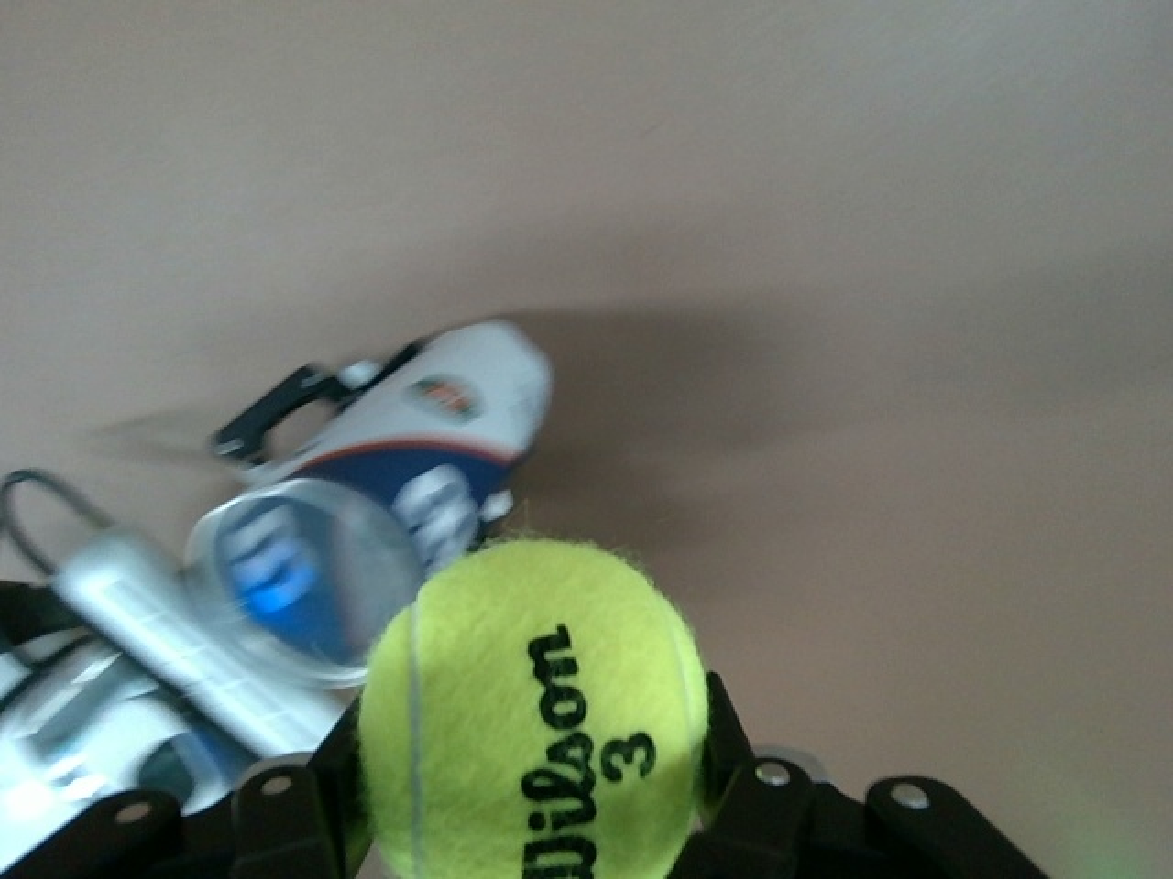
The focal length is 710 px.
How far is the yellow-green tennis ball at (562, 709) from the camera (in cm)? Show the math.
Real size ≈ 6.3 cm
Edge pixels: (360, 709), (706, 709)
Size in pixels = 706 - 360 = 346 px
Depth = focal length * real size / size in pixels = 710 * 6.3 / 346 = 12.9 cm
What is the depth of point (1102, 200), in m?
0.316
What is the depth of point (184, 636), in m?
0.249
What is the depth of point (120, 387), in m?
0.453
